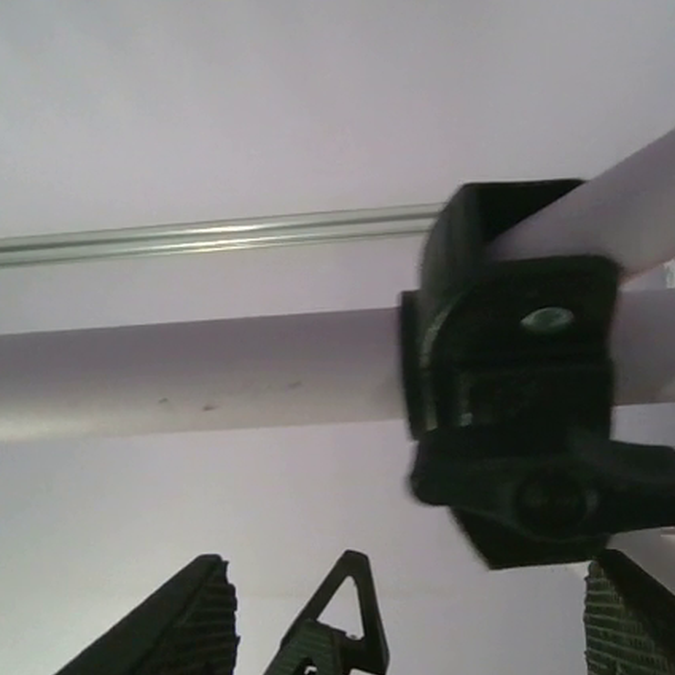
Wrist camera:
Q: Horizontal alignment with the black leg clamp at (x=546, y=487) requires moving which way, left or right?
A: right
